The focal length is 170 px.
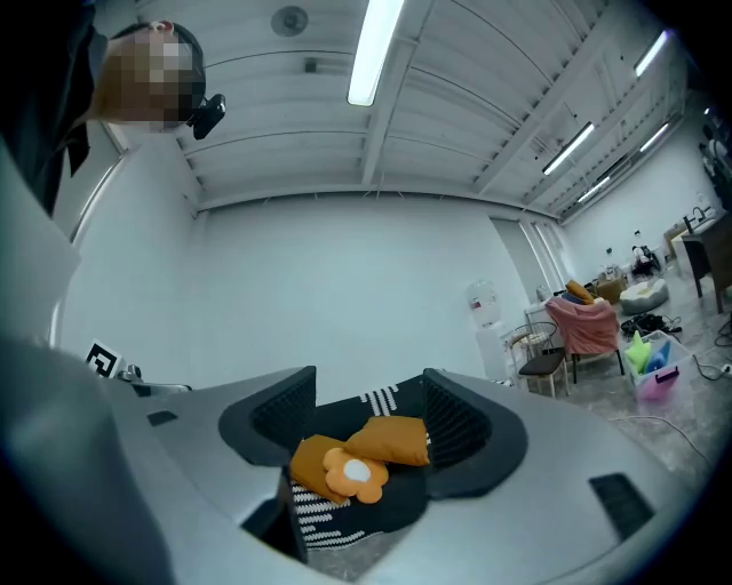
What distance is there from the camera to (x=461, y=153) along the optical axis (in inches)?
66.14

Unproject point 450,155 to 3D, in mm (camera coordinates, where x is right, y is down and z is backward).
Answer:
(1006, -1619, -1704)

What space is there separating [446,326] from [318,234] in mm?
1508

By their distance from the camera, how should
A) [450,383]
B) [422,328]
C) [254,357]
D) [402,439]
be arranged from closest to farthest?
1. [450,383]
2. [402,439]
3. [254,357]
4. [422,328]

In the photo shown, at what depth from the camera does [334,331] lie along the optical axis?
1.329 metres

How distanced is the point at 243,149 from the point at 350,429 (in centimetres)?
244.8

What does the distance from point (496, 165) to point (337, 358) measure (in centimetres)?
303.3

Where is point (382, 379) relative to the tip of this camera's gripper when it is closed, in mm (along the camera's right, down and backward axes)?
(123, 673, -1163)

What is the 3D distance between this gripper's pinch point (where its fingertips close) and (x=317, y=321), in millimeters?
1302

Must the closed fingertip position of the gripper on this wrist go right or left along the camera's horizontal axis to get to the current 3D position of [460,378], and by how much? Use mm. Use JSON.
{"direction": "right", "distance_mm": 51}

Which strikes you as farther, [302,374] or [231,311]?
[231,311]

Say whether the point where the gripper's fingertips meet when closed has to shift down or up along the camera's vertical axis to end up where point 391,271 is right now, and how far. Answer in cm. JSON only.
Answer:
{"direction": "up", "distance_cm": 21.0}

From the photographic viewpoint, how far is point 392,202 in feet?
6.457

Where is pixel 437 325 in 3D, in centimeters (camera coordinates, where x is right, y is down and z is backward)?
(64.5, 34.5, -152.5)

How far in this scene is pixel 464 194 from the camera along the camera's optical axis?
217.2 centimetres

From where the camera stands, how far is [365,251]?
1.640m

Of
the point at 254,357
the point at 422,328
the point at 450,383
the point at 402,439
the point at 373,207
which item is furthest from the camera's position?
the point at 373,207

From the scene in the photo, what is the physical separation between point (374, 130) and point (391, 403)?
218.7cm

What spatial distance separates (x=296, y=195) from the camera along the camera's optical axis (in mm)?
1733

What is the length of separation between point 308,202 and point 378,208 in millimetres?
781

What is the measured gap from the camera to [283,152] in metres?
1.289

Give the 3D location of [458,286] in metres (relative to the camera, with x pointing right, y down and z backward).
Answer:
(0.961, -0.018, -1.728)

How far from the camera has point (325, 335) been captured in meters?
1.306

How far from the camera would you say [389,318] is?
1.459 m

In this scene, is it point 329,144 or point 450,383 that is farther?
point 329,144

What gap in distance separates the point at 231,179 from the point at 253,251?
857mm

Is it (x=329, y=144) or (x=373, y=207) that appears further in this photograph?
(x=373, y=207)
